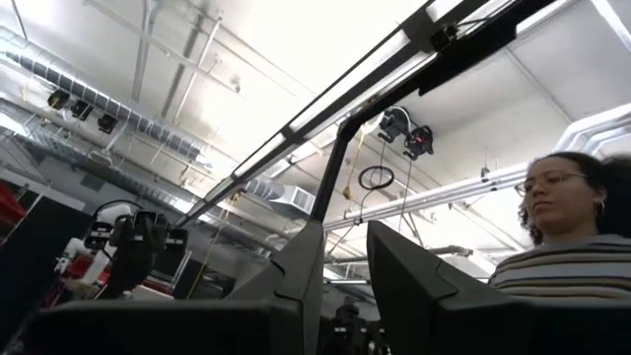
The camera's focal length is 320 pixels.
Which is the more faraway one, the spot at x=201, y=21 or the spot at x=119, y=261?
A) the spot at x=119, y=261
B) the spot at x=201, y=21
Answer:
B)
Which is the more faraway one, the spot at x=152, y=180 or the spot at x=364, y=147?
A) the spot at x=152, y=180
B) the spot at x=364, y=147
Answer:
A)
Which is the more faraway one, the person at pixel x=577, y=237 or the spot at x=463, y=163?
A) the person at pixel x=577, y=237
B) the spot at x=463, y=163
Answer:
B)
Which is the more faraway one, the spot at x=279, y=214 or the spot at x=93, y=71?
A) the spot at x=93, y=71
B) the spot at x=279, y=214
Answer:
B)
Estimate the real-world distance between the spot at x=279, y=214 and the person at pixel x=577, y=237.
A) 1.92 metres
B) 3.85 metres
Answer:
B)
How much distance lies between the spot at x=201, y=21 and the spot at x=152, y=180, point to point?
A) 8.43 metres
B) 4.57 metres
C) 2.48 metres
D) 1.34 metres
Answer:
C)
